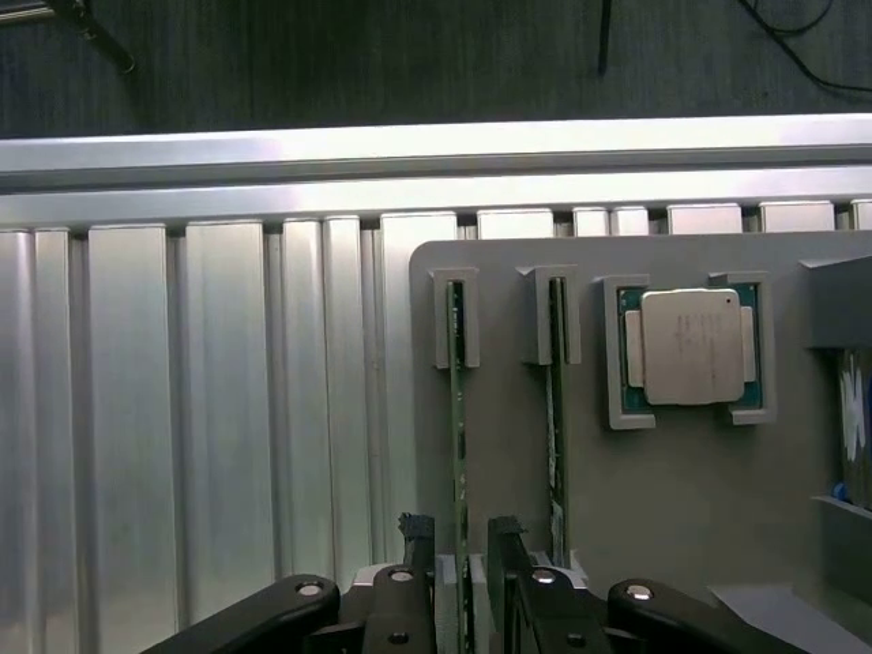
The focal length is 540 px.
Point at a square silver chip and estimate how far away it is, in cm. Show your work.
Pixel: (691, 326)
Edge pixels: (689, 289), (695, 403)
Span in pixels = √((695 - 689)² + (403 - 289)²) = 114 px
Physical span ≈ 4.3 cm
Distance from the camera = focal length · physical span / span in pixels = 540 · 4.3 / 114 = 20.4 cm
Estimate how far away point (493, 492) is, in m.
0.209
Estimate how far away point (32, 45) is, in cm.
104.3
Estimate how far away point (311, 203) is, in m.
0.219
